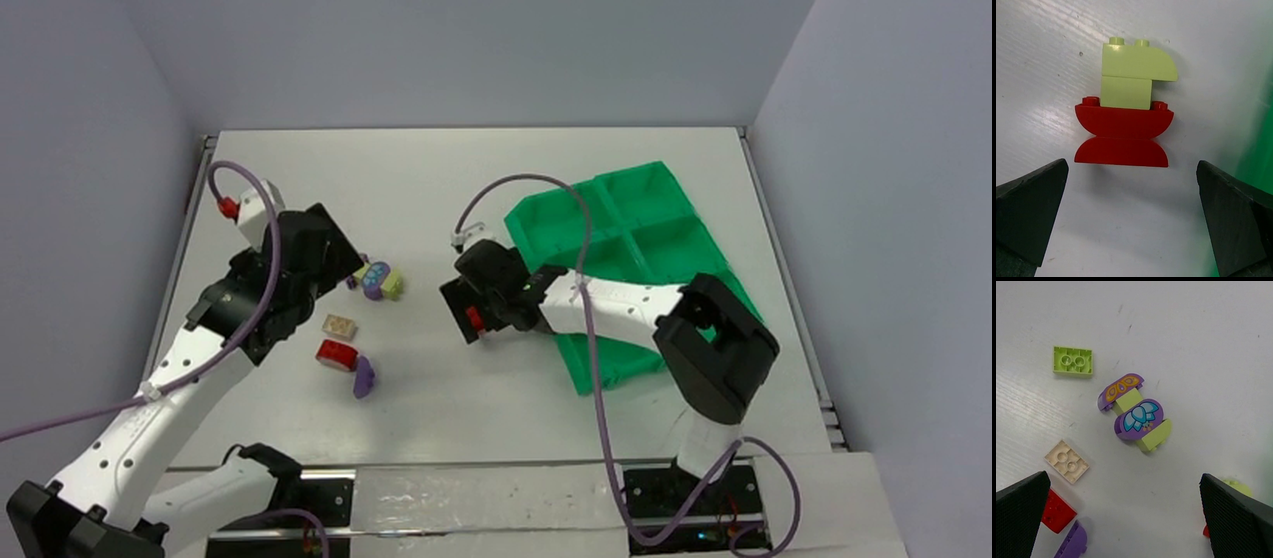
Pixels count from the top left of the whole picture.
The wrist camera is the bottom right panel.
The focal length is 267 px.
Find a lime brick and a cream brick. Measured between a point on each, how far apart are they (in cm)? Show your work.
Lime brick: at (1073, 360), depth: about 33.3 cm
Cream brick: at (1066, 461), depth: about 32.1 cm
Difference in the image plane: about 12.6 cm
Depth difference = 33.3 - 32.1 = 1.2 cm
Total distance = sqrt(difference in the image plane^2 + depth difference^2) = sqrt(12.6^2 + 1.2^2) = 12.7 cm
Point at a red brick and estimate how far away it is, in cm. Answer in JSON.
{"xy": [1059, 511], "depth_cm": 29.3}
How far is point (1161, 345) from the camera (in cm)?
38.5
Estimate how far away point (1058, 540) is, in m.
0.329
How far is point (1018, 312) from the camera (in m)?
0.326
